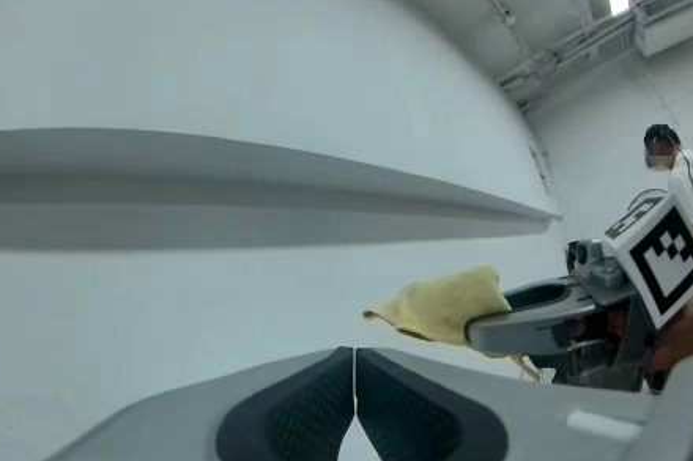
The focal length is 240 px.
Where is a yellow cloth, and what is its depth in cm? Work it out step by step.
Location: (435, 309)
Opposite edges: (429, 281), (445, 342)
Apparent size = √((445 − 429)² + (342 − 281)²) = 63 px
Actual size ≈ 5.6 cm
Depth = focal length × actual size / apparent size = 240 × 5.6 / 63 = 21.3 cm
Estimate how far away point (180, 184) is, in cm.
43.2
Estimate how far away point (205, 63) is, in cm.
35.7
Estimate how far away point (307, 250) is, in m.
0.572
